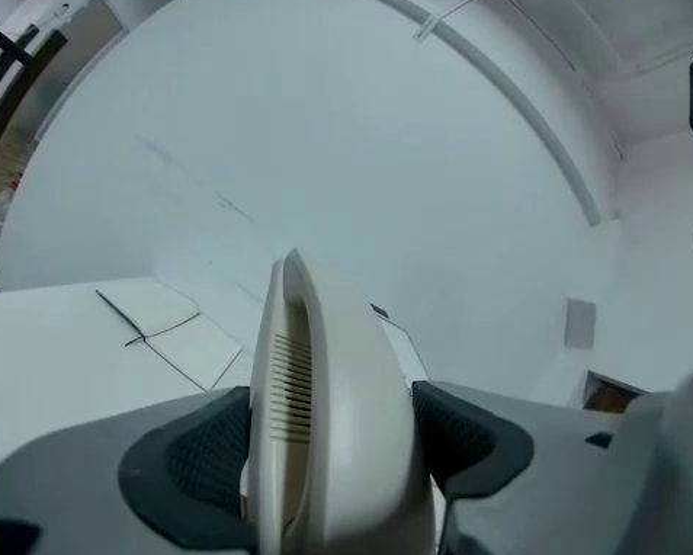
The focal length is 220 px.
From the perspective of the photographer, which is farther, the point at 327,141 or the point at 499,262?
the point at 499,262

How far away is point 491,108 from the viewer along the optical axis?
0.683 m

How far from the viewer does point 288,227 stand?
550 millimetres

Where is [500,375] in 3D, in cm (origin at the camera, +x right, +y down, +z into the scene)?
(61.0, 38.1, 73.2)

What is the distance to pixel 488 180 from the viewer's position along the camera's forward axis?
2.233ft

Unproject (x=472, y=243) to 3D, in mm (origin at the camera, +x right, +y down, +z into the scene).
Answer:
(416, -112, 671)

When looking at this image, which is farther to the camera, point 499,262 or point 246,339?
point 499,262

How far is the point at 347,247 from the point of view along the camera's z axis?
58.4cm

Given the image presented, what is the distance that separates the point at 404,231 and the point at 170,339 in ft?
2.063

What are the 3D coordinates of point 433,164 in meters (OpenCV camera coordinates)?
(0.278, -0.354, 0.631)

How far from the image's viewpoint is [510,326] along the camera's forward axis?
728mm

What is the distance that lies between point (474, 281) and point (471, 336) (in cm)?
18.7

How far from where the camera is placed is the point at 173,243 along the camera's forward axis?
48.7 cm

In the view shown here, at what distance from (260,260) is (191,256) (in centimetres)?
19.3

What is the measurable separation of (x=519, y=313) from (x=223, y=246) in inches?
40.95

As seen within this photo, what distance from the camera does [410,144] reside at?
61.3cm

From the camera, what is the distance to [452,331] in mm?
667

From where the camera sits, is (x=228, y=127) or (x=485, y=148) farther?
(x=485, y=148)

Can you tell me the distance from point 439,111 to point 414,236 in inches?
18.67

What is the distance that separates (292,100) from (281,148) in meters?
0.172

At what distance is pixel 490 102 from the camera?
0.681 metres
